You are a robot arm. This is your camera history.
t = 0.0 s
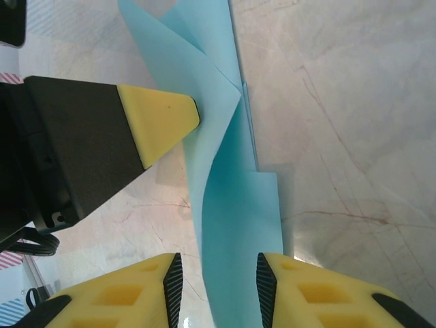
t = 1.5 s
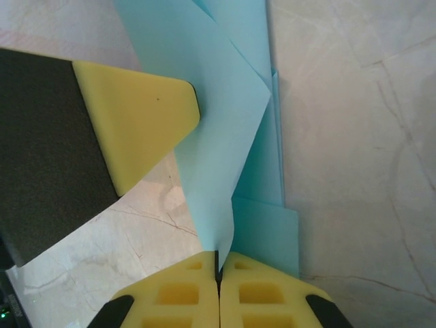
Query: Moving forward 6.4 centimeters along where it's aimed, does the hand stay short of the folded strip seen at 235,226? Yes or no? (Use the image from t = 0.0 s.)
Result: no
